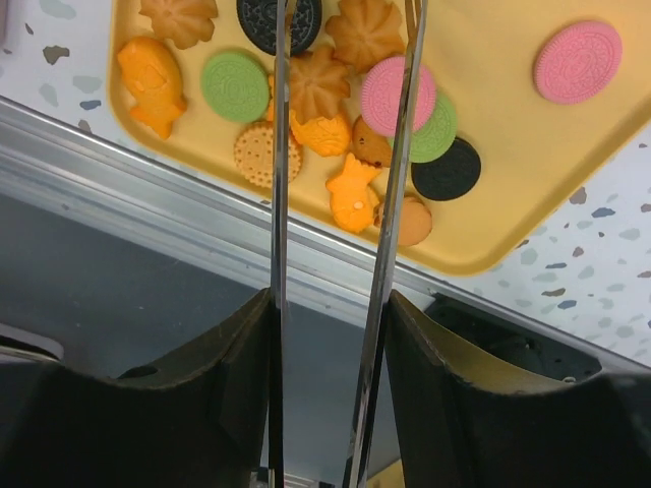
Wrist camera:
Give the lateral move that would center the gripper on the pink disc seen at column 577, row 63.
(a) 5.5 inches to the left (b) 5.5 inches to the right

b

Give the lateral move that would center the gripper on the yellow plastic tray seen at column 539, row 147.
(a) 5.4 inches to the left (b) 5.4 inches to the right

b

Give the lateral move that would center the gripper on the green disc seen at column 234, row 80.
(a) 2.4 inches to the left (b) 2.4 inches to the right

a

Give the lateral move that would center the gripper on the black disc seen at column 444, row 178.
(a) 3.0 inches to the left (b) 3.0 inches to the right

b

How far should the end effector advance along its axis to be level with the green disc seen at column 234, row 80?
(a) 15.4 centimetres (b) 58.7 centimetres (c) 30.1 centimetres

a

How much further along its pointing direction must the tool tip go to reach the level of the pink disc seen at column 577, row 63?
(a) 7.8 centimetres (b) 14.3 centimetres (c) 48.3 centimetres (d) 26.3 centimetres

b

